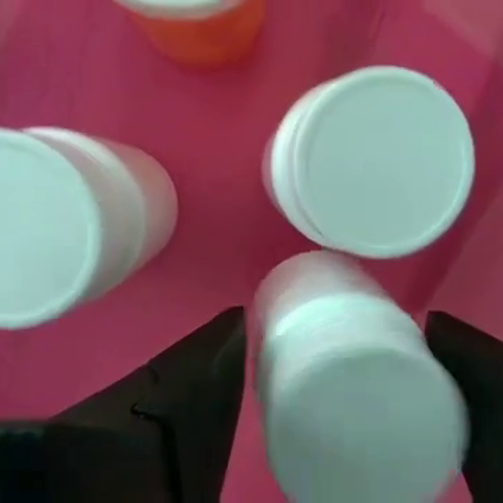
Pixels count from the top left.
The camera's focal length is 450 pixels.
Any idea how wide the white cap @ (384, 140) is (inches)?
1.3 inches
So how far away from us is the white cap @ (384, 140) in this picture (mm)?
85 millimeters
